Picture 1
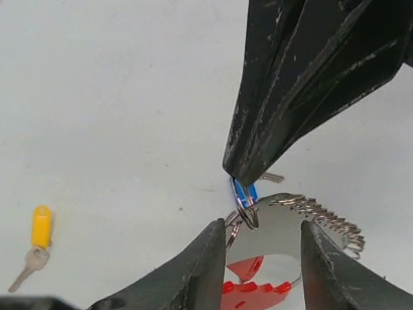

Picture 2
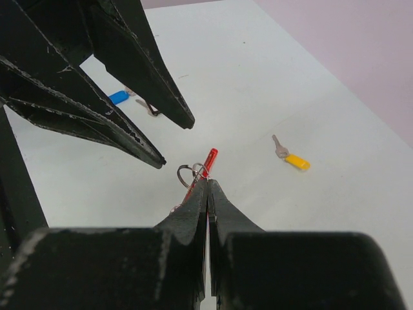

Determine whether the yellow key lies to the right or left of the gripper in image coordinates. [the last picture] right
